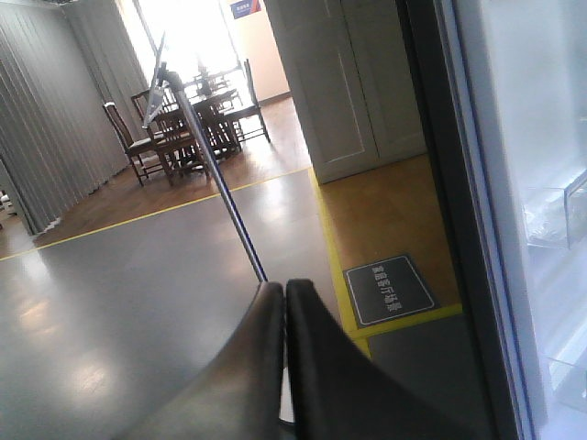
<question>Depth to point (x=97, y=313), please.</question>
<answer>2570 mm</answer>
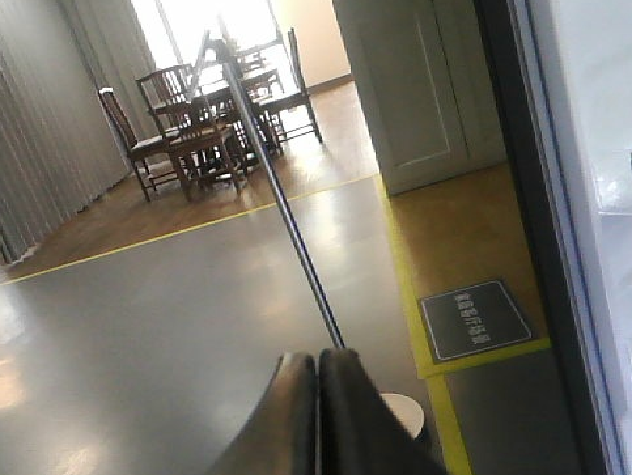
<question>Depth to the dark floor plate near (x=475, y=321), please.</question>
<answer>2074 mm</answer>
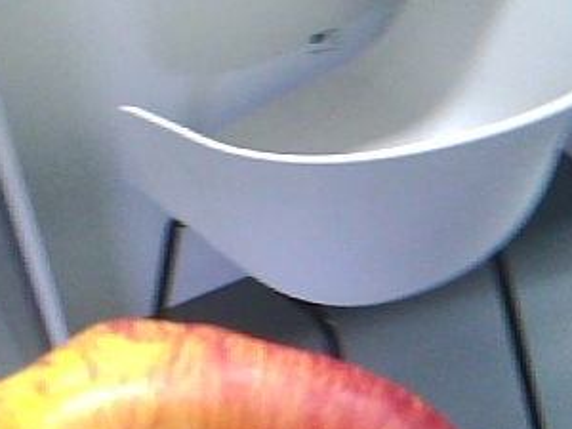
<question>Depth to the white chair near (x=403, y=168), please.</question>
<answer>841 mm</answer>
